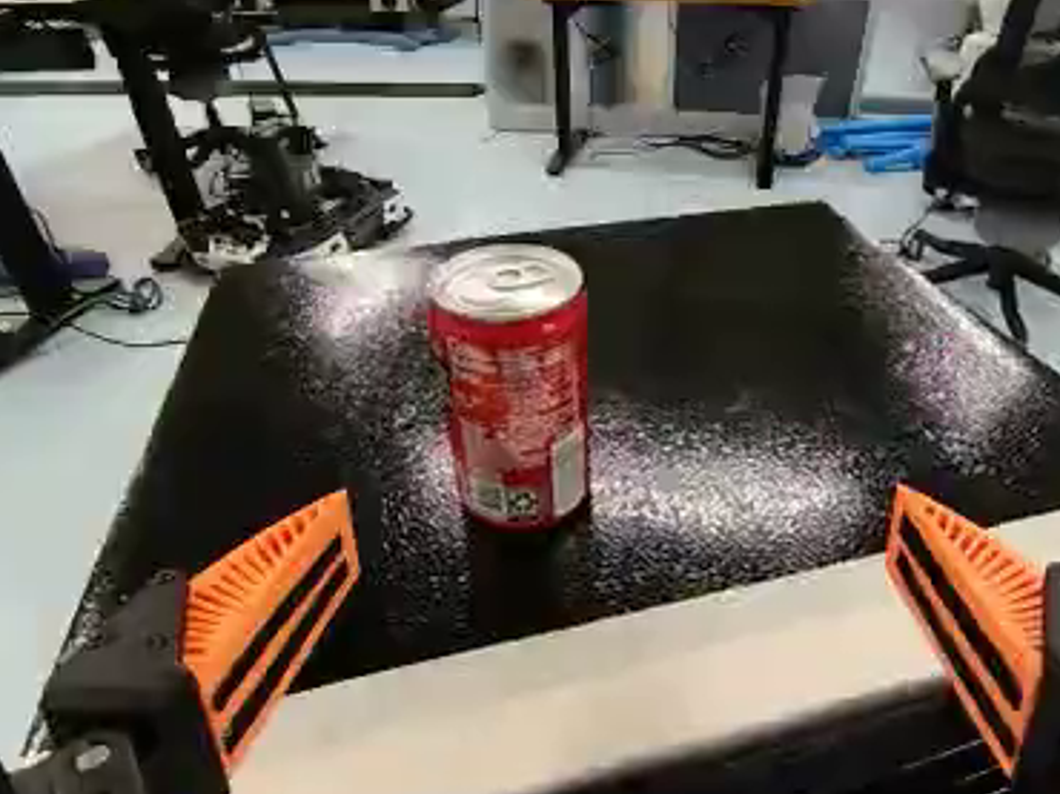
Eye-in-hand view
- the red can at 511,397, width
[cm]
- 5.1 cm.
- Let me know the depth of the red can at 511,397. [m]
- 0.249 m.
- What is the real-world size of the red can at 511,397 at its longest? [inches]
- 4.5 in.
